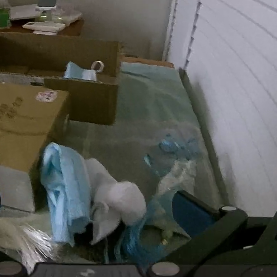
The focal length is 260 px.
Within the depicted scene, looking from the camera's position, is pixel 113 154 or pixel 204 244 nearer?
pixel 204 244

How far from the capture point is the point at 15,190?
20.9 centimetres

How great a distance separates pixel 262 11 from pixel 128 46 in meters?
0.853

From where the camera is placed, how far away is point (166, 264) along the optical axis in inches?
2.38

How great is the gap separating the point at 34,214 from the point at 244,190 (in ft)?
0.686

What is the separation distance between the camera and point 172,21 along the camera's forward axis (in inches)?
35.48

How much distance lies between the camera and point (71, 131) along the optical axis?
326mm

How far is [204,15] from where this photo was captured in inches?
17.28

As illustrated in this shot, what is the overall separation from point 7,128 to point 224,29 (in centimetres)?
31.2

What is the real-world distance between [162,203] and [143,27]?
35.45 inches

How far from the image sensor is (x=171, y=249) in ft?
0.736

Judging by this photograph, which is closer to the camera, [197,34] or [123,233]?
[123,233]

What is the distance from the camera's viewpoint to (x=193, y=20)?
49.0 centimetres

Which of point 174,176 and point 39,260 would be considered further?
point 174,176

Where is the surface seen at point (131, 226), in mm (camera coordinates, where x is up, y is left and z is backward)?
(-72, 4, -211)

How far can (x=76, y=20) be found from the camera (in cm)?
88.0

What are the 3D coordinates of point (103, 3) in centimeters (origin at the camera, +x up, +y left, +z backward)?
(51.3, 11.5, -92.2)
